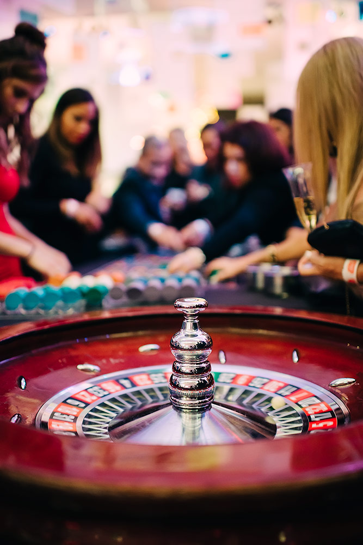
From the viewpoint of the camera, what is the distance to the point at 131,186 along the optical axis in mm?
4648

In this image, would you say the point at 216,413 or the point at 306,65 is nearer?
the point at 216,413

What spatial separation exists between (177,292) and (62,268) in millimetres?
703

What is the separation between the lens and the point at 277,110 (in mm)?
3809

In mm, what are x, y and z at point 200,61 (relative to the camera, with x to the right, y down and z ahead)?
(379, -4202, 10297)

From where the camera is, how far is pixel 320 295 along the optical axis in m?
1.66

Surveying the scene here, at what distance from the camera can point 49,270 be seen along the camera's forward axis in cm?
225

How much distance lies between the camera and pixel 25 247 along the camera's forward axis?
2176mm

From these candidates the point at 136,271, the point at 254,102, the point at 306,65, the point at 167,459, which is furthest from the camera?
the point at 254,102

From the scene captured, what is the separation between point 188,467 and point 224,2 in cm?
741

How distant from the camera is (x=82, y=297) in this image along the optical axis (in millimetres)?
1833

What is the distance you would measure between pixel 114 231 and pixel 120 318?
11.7 ft

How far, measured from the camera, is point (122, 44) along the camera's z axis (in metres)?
6.37

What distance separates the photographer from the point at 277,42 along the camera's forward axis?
385 inches

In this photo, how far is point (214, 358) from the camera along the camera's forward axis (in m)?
1.06

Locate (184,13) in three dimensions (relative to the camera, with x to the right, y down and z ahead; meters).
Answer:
(0.04, -3.44, 6.87)

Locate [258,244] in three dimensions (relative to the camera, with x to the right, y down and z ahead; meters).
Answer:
(0.51, -0.19, 3.46)

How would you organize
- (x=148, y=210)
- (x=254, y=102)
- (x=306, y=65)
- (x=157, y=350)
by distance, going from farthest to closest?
(x=254, y=102), (x=148, y=210), (x=306, y=65), (x=157, y=350)

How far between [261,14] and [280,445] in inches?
274

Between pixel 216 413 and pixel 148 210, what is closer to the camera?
pixel 216 413

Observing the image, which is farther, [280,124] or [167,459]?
[280,124]

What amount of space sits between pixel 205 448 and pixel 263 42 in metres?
7.09

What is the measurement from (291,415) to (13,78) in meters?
1.93
